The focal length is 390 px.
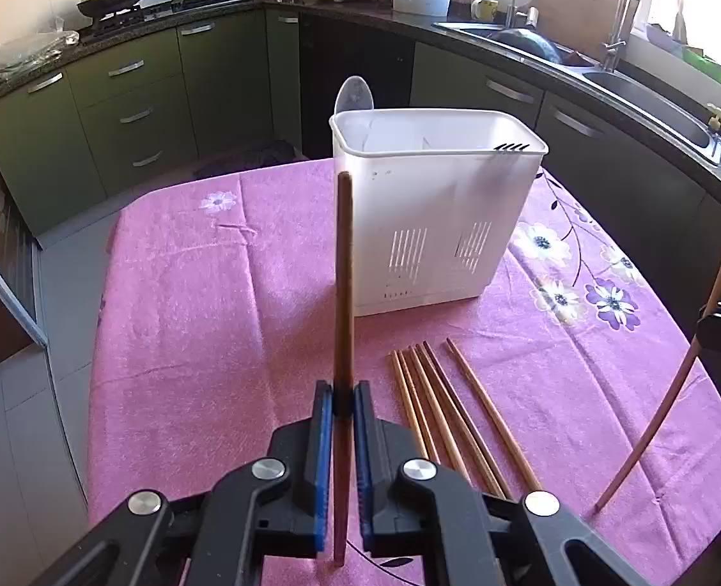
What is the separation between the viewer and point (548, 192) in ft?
1.612

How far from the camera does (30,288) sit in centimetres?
111.1

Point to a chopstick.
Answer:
[342, 326]

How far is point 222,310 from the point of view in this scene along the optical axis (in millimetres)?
332

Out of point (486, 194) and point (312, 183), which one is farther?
point (312, 183)

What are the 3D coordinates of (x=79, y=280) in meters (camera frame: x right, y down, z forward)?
(-1.105, -0.054, 1.266)

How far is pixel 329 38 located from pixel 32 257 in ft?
4.911

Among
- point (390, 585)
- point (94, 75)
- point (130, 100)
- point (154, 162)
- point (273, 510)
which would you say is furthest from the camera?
point (154, 162)

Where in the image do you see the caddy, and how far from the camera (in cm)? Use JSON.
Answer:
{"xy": [434, 211], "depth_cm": 25.6}

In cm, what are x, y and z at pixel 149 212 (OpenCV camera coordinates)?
(-25.4, -9.9, 42.0)

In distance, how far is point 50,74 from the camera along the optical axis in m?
0.940

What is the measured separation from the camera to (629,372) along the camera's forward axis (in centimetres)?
30.8

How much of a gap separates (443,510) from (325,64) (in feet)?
4.886

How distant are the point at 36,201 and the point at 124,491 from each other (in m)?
1.655

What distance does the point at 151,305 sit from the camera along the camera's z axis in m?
0.330

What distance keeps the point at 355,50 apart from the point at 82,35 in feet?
4.097

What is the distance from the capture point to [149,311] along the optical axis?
32.4cm

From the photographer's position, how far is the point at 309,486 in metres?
0.076
